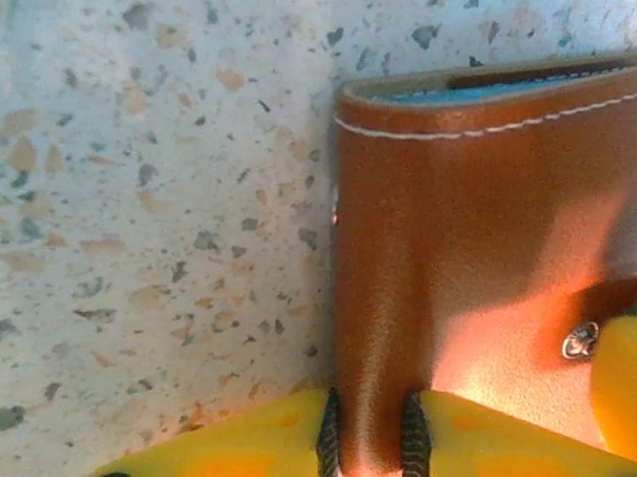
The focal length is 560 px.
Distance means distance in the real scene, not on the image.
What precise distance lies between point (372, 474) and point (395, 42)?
0.07 meters

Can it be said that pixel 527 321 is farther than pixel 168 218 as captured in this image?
Yes

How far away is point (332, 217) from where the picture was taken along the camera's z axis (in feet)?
0.26

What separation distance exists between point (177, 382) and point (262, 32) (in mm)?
48

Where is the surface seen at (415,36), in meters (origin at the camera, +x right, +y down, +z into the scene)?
(0.013, -0.028, 0.074)

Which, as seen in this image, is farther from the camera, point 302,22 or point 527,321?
point 527,321

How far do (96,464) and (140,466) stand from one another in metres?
0.01

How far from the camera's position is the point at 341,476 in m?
0.09

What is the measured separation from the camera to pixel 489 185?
0.224 feet

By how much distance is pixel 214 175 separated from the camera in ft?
0.22

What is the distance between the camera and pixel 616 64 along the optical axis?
93 millimetres

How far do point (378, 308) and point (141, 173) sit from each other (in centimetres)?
3.3

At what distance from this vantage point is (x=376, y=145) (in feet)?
0.20

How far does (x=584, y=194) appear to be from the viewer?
0.08 metres

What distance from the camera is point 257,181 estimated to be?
72 mm

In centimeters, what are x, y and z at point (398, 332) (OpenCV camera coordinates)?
(1.1, 1.3, 7.5)

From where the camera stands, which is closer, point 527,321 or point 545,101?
point 545,101

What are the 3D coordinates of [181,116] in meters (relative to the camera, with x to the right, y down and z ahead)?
(-0.015, -0.014, 0.063)

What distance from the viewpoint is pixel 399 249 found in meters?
0.07

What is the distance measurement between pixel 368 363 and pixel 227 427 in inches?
0.81
